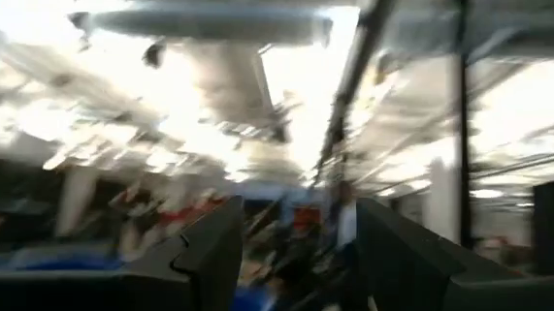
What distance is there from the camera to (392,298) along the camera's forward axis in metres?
0.077

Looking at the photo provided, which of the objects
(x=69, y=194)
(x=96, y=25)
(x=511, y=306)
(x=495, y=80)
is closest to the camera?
(x=511, y=306)

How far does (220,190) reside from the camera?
15.281 ft

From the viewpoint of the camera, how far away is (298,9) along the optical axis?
69.23 inches

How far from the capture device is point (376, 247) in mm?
85

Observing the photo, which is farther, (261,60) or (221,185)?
(221,185)

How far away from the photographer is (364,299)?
0.614 m

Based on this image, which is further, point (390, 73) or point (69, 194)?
point (69, 194)

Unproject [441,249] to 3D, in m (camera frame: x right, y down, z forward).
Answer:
(0.036, 0.020, 0.067)

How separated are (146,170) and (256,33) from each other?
3.304 metres

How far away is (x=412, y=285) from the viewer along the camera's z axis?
6.8 cm

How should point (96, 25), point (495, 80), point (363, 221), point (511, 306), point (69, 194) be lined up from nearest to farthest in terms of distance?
point (511, 306)
point (363, 221)
point (96, 25)
point (495, 80)
point (69, 194)

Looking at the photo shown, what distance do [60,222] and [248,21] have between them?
3.606 meters

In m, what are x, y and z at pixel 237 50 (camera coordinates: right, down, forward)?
(-0.324, -0.852, 2.558)

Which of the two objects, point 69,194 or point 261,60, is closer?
point 261,60

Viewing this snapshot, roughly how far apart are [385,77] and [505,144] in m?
1.603

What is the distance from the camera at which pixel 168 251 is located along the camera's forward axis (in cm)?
6.7

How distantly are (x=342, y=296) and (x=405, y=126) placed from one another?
2874mm

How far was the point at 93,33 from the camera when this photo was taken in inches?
80.57

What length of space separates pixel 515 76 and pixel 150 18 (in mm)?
2684

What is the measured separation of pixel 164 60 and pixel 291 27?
142.5 centimetres

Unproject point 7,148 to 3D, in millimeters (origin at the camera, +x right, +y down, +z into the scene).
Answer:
(-3427, -85, 3943)

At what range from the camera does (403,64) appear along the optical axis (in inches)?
96.57
